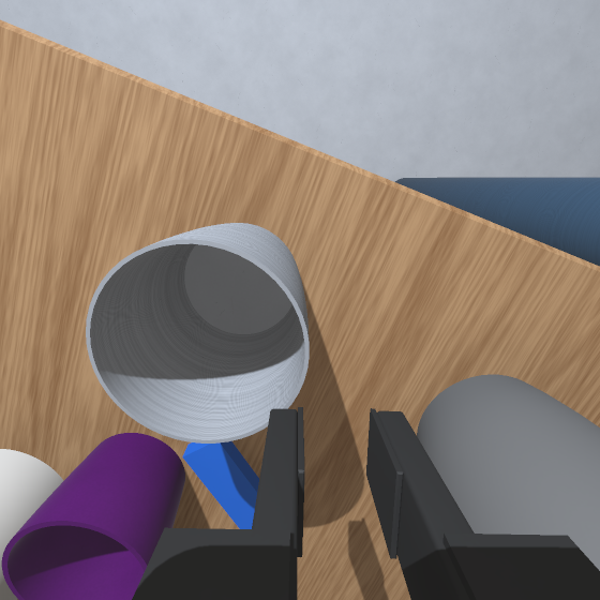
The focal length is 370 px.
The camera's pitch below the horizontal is 72°.
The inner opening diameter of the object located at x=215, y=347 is 0.051 meters.
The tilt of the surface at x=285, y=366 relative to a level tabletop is 88°.
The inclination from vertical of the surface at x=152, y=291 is 4°.
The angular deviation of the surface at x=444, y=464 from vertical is 5°.
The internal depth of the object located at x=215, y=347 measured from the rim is 0.062 meters.
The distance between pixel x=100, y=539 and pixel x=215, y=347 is 0.110 meters.
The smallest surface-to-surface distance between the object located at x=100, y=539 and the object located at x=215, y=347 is 0.058 meters.
